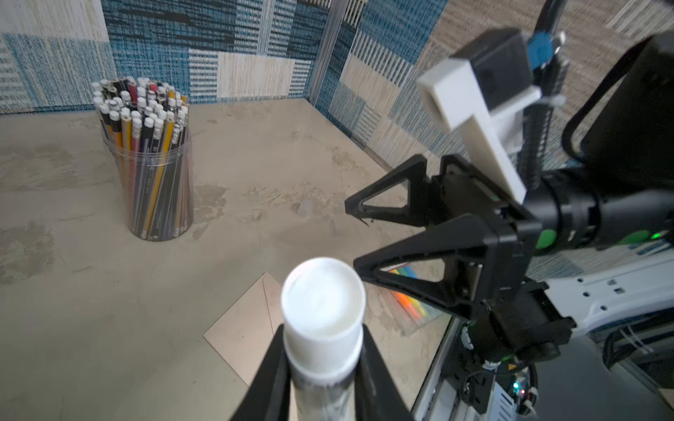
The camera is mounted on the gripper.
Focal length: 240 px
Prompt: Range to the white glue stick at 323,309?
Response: 2.4 inches.

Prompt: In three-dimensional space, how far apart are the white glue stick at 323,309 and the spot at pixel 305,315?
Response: 0.2 inches.

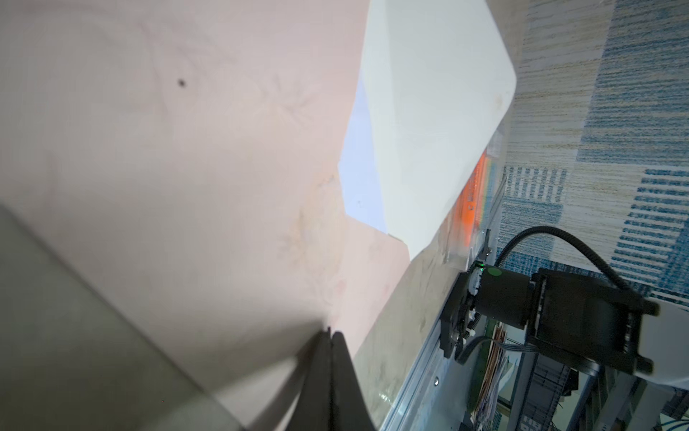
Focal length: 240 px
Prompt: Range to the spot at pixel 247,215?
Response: 2.4 inches.

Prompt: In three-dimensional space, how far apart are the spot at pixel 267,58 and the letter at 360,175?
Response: 1.8 inches.

